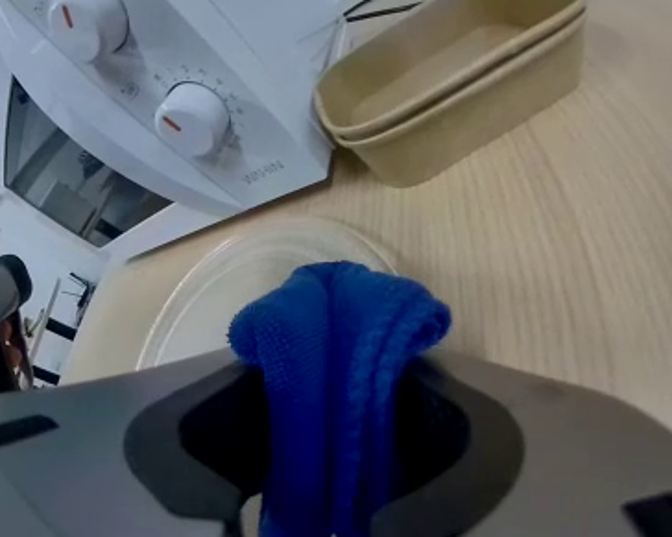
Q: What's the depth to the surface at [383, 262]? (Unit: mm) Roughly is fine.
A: 144 mm
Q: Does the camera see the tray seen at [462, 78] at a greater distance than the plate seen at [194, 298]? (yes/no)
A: No
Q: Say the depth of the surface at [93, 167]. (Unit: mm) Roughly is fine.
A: 186 mm
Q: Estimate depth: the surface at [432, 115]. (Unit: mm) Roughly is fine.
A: 108 mm
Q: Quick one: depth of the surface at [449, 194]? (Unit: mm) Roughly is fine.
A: 139 mm
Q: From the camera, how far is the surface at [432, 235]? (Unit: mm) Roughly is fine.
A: 136 mm
